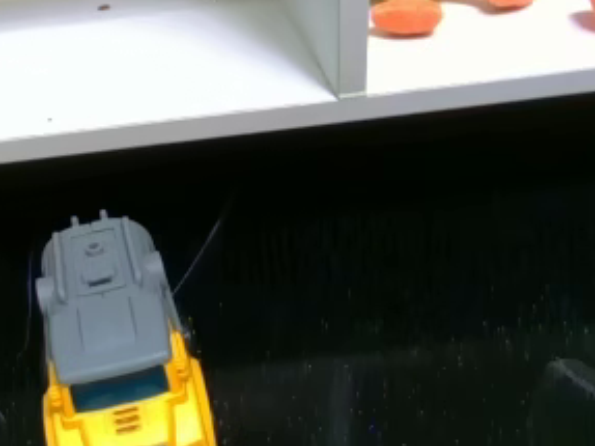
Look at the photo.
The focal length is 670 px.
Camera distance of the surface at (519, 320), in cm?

Close to 33.0cm.

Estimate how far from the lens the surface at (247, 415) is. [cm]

The camera is 28.2cm from the surface at (247, 415).

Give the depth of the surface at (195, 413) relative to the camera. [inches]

Close to 8.9in.

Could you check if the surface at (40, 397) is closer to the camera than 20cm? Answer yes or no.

No.

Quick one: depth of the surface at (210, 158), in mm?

443mm or so.

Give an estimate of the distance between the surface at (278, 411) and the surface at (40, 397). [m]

Estimated: 0.104m.

